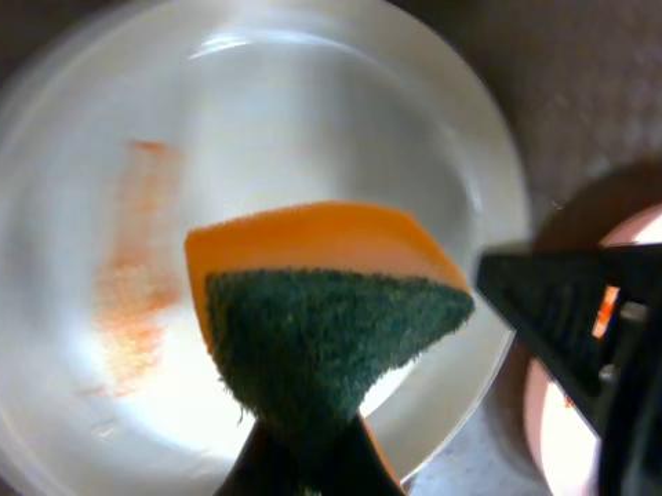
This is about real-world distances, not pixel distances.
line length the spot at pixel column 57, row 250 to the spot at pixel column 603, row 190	24 cm
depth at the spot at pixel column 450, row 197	19 cm
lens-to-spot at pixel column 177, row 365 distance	16 cm
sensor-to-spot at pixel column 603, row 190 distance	22 cm
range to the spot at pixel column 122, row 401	15 cm
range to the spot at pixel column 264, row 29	14 cm
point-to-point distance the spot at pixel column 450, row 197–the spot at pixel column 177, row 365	12 cm
